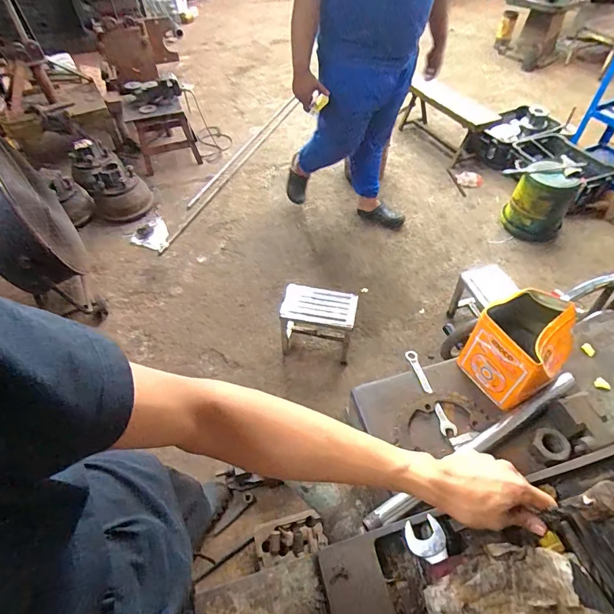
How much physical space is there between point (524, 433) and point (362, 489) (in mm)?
299

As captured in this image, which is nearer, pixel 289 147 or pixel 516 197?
pixel 516 197

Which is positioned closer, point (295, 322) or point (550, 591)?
point (550, 591)

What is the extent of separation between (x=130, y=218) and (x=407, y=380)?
1.925 meters

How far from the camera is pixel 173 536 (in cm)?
51.6

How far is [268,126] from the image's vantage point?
2.715m

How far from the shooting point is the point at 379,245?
83.50 inches

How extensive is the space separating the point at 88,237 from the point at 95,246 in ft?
0.200

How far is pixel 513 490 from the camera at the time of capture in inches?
15.80

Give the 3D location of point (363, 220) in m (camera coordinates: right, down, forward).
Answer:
(0.320, -0.489, 2.261)

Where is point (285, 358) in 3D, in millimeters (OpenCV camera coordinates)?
(-92, 217, 1675)

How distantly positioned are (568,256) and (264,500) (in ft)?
6.345

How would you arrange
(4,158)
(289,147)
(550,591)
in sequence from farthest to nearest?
1. (289,147)
2. (4,158)
3. (550,591)

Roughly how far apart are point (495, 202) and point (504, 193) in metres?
0.124

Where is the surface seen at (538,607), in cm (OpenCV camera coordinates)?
(22.2, 28.8, 38.2)

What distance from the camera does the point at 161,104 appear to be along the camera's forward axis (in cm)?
221.2

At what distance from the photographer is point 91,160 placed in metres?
2.123

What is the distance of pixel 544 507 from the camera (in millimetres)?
409

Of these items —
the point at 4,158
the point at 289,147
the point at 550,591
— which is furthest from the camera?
the point at 289,147

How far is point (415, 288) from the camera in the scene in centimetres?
196.0

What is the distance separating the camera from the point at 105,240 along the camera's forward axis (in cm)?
205.7

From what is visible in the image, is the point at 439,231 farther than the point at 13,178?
Yes

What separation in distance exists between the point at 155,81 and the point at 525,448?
244.9 cm
